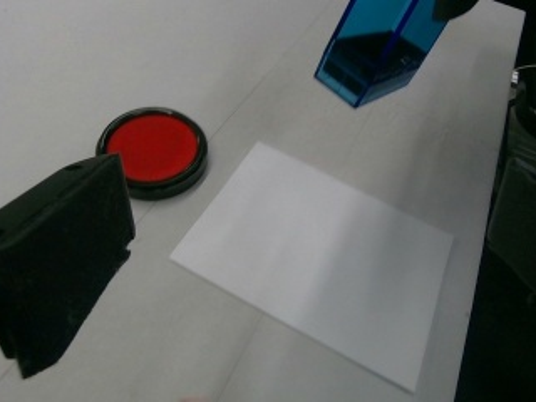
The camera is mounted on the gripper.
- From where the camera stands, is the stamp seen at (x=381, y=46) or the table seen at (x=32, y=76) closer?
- the stamp
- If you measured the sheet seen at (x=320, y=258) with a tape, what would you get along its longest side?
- 0.149 meters
